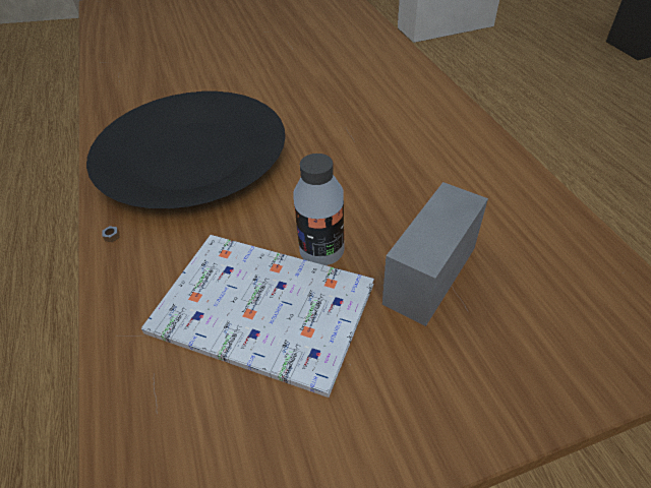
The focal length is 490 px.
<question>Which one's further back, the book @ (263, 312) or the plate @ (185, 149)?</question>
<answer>plate</answer>
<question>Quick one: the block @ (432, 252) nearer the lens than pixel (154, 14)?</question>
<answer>Yes</answer>
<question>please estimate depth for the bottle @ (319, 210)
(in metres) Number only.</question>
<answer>0.450</answer>
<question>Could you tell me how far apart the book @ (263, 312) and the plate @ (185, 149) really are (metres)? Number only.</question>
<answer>0.297</answer>
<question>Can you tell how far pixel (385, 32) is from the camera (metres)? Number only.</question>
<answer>0.876</answer>
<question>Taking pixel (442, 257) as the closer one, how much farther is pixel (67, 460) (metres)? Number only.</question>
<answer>0.886</answer>
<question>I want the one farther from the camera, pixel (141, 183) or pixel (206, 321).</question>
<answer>pixel (141, 183)</answer>
